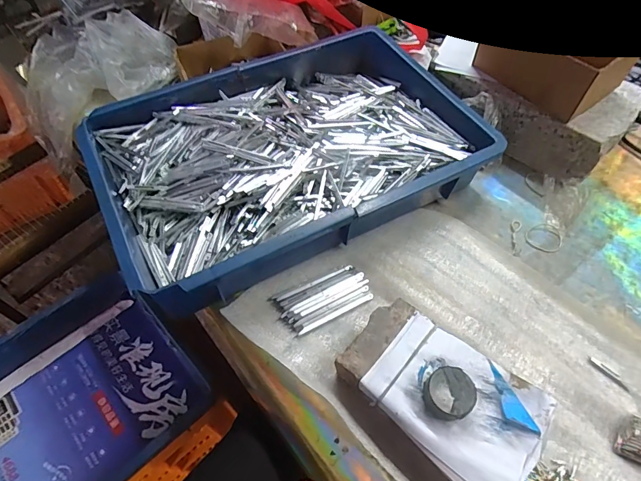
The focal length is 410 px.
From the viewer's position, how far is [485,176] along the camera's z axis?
53.4cm

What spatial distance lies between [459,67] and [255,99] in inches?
10.46

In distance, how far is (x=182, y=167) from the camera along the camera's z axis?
0.464 metres

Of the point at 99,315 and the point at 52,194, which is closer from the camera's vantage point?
the point at 99,315

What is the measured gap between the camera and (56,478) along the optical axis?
0.554 m

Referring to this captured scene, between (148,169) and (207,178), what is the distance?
0.220ft

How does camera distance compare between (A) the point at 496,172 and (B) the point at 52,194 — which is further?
(B) the point at 52,194

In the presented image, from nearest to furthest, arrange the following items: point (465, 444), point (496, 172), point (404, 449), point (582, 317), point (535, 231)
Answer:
1. point (465, 444)
2. point (404, 449)
3. point (582, 317)
4. point (535, 231)
5. point (496, 172)

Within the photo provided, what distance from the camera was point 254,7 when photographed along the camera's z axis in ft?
1.783

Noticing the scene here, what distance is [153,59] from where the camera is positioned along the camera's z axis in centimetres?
61.3

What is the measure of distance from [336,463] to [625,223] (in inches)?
17.04

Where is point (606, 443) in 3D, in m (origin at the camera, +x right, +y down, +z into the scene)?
(0.252, 0.179, 0.359)

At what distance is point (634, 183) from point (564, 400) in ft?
1.058

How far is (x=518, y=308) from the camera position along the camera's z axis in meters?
0.419

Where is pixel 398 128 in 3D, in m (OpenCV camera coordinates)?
(0.099, -0.140, 0.511)

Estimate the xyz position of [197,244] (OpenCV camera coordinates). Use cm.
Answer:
(-13.4, 0.5, 44.1)

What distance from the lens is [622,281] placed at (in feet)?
1.466

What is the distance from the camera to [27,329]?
23.62 inches

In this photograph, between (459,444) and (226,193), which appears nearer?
(459,444)

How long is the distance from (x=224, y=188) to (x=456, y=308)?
0.280m

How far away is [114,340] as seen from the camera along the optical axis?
0.666 metres

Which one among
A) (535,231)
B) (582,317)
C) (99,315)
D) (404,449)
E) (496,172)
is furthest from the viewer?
(99,315)

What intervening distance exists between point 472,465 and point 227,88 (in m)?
0.486
